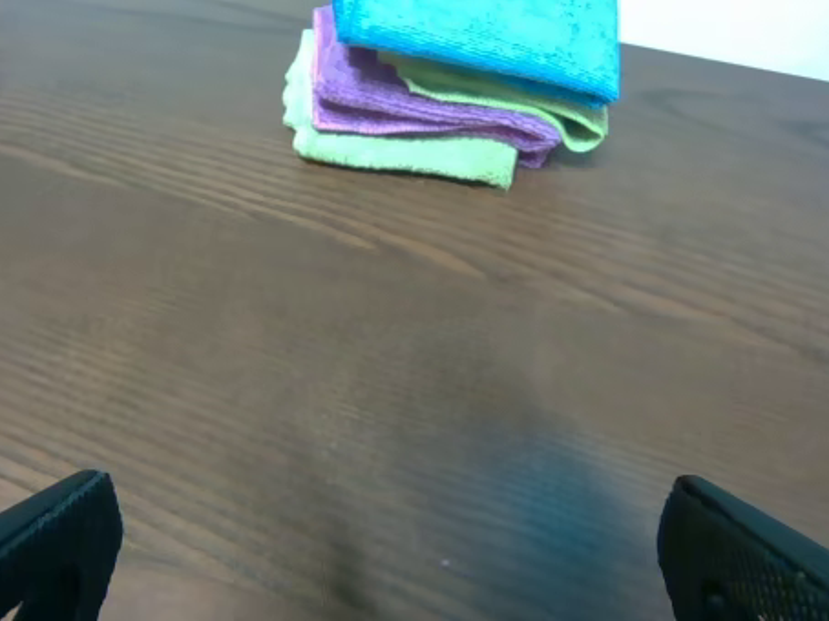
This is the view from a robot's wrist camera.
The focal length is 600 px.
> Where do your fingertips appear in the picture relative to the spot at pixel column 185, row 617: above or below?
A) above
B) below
A) above
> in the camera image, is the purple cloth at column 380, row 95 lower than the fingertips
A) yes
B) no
B) no
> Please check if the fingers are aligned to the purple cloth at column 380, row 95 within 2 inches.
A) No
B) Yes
B) Yes
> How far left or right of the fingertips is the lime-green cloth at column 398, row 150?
right 0.4 inches
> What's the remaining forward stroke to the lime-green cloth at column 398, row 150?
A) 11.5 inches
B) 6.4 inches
A) 11.5 inches
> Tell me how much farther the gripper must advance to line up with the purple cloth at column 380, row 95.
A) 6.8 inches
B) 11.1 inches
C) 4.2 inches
B) 11.1 inches
